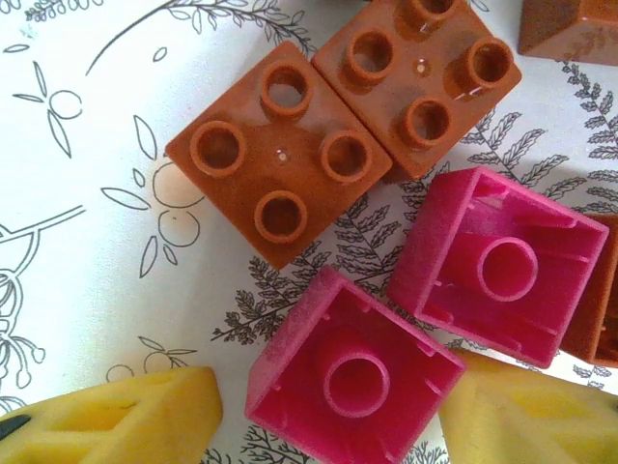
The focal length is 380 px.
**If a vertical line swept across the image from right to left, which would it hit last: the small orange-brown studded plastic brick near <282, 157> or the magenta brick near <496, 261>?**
the small orange-brown studded plastic brick

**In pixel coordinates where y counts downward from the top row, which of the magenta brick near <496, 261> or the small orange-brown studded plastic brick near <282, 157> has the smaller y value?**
the small orange-brown studded plastic brick

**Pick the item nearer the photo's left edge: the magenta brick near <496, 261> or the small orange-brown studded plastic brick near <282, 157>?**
the small orange-brown studded plastic brick

